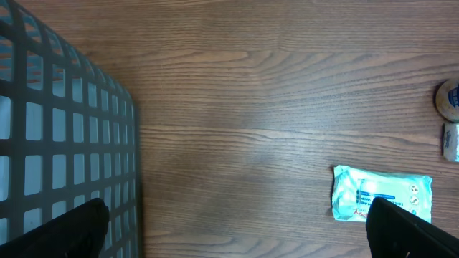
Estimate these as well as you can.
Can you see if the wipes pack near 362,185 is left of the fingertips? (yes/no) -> no
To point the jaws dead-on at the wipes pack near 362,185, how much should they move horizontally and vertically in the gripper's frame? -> right by 178 millimetres, down by 132 millimetres
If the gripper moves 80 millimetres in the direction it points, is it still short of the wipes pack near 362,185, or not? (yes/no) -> yes
